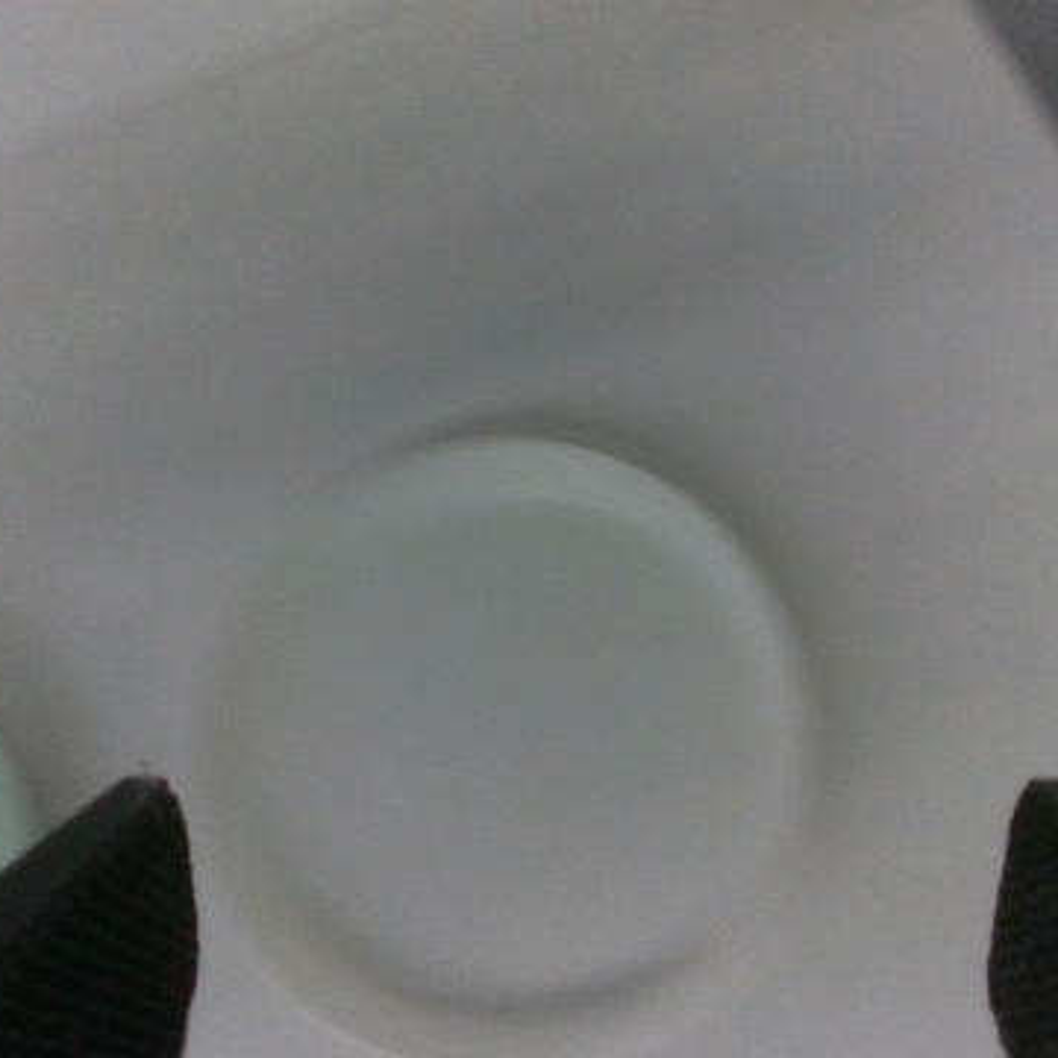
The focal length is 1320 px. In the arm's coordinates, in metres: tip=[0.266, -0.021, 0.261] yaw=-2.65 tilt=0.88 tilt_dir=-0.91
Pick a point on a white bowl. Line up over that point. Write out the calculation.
White bowl: pixel (518, 721)
Spot straight below the gripper: below the picture
Error right in the picture ≈ -0.061 m
Error up in the picture ≈ 0.120 m
Picture right, in the arm's axes = (cos(yaw), sin(yaw)) = (cos(-2.65), sin(-2.65)) = (-0.882, -0.472)
Picture up, in the arm's axes = (-sin(yaw), cos(yaw)) = (0.472, -0.882)
Move = error right * picture right + error up * picture up = -0.061 * (-0.882, -0.472) + 0.120 * (0.472, -0.882) = (0.110, -0.077) m
Target = tip + move = (0.266, -0.021) + (0.110, -0.077) = (0.376, -0.098) m
Distance to move = sqrt(0.110^2 + (-0.077)^2) = 0.134 m
Already lined up (within 0.02 m)? 0.134 >= 0.02, so no
